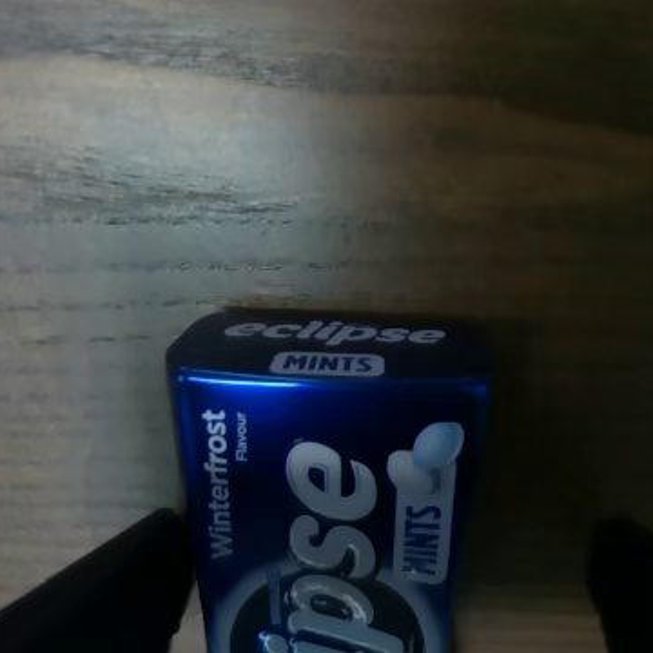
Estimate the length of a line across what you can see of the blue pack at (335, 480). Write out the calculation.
Actual size ≈ 3.5 cm
Opposite edges: (184, 480), (472, 480)
Size in the image = 472 - 184 = 288 px
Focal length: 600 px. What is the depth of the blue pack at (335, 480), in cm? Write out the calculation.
Distance = focal length * actual size / size in the image = 600 * 3.5 / 288 = 7.3 cm
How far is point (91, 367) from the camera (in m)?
0.089
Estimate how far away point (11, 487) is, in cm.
9.6
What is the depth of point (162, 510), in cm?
9.5
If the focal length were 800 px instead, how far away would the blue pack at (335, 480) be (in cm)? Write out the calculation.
Distance = focal length * actual size / size in the image = 800 * 3.5 / 288 = 9.7 cm
